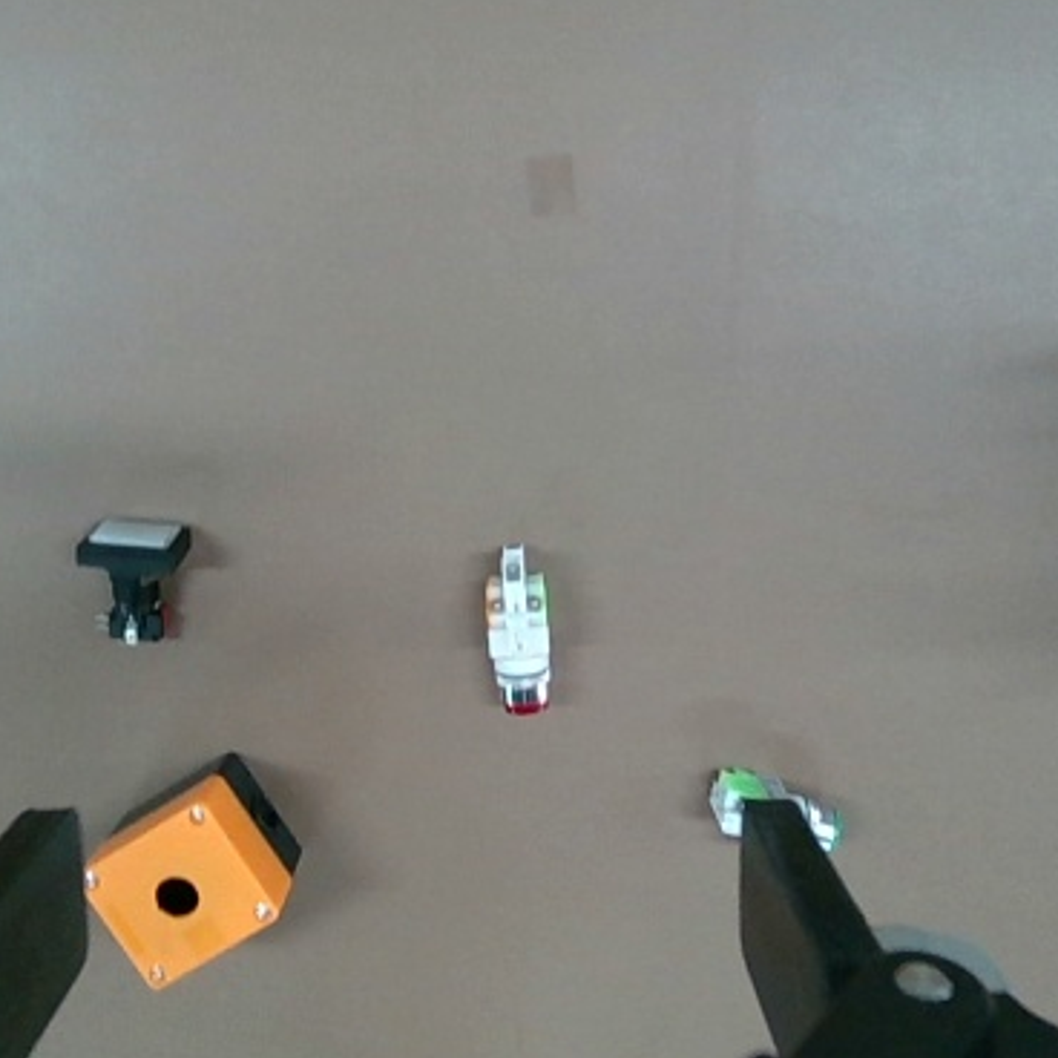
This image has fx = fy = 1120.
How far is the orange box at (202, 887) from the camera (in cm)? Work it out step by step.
Physical size ≈ 7.9 cm
Opposite edges: (149, 808), (240, 944)
Size in the image = √((240 - 149)² + (944 - 808)²) = 164 px
Depth = focal length × physical size / size in the image = 1120 × 7.9 / 164 = 54.0 cm
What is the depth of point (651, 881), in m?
0.602
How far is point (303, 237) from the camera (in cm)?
56.6
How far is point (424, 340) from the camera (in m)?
0.571
